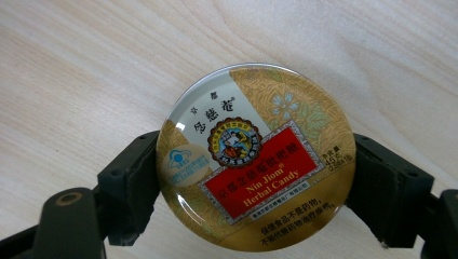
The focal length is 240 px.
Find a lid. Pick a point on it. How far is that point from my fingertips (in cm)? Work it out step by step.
Where the fingertips would meet: pixel (247, 142), depth ~ 11.2 cm
Lid: pixel (256, 149), depth ~ 7.0 cm
Ahead = object depth - fingertip depth = 7.0 - 11.2 = -4.2 cm
Right of the fingertips ~ 0.0 cm
Down from the fingertips ~ 0.0 cm
Distance = sqrt(ahead**2 + right**2 + down**2) = sqrt((-4.2)**2 + 0.0**2 + 0.0**2) = 4.2 cm
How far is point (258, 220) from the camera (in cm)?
7.5
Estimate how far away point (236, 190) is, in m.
0.073
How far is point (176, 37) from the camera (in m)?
0.104
